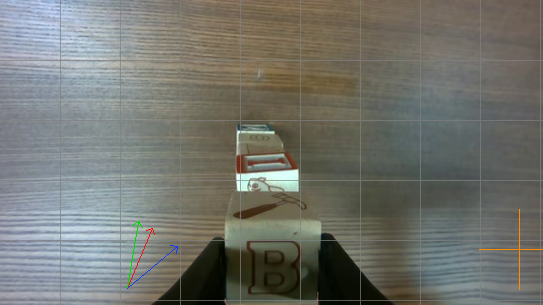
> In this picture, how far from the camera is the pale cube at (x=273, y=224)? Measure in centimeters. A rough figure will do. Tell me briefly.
Looks like 9cm.
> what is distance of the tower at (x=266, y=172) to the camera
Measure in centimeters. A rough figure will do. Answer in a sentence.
I'd say 13cm.
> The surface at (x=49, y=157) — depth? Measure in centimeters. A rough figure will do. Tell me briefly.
Estimated at 23cm.
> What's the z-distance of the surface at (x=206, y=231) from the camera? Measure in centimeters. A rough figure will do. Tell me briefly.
Approximately 27cm.
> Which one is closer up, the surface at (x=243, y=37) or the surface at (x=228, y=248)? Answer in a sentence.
The surface at (x=228, y=248) is nearer.
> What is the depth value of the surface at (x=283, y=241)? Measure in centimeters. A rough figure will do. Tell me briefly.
About 9cm from the camera.
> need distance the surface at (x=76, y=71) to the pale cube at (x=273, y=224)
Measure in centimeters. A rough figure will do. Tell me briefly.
Around 21cm.
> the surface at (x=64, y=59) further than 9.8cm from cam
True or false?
True
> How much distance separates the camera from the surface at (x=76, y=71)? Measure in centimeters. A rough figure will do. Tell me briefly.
About 21cm from the camera.
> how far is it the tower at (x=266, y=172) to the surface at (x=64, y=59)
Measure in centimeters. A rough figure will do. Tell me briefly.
Around 19cm, point to point.
